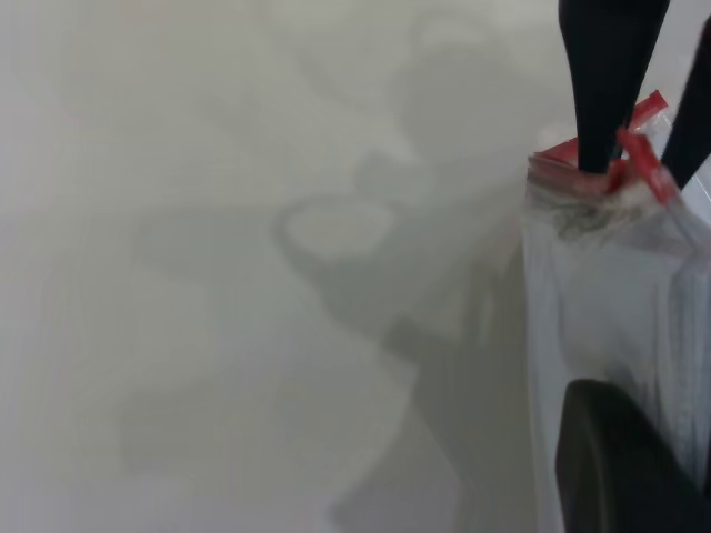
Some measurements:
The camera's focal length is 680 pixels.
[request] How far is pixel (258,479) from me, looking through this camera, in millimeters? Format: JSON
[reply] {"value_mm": 237}
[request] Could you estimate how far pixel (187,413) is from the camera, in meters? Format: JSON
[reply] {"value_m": 0.246}
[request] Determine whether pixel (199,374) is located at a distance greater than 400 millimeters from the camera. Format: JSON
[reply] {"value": false}
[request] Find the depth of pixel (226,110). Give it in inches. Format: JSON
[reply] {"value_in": 12.1}
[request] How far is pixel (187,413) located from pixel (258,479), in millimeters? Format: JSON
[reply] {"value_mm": 35}
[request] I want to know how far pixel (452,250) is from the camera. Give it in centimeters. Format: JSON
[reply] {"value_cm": 28.7}
